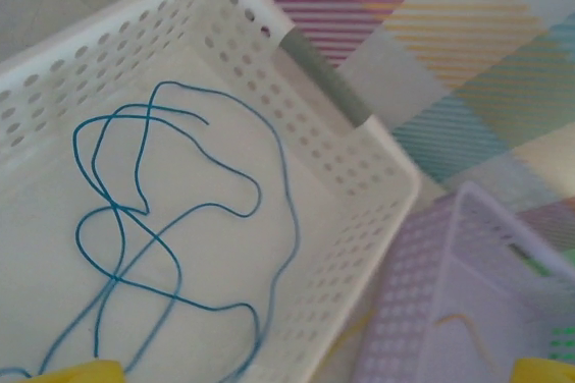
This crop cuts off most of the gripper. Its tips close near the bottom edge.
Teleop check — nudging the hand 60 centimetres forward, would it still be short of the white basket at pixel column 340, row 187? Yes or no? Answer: no
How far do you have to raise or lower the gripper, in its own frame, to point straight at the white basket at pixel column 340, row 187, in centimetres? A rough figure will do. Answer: 5 centimetres down
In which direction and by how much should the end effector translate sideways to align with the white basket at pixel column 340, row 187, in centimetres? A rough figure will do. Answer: 2 centimetres to the right
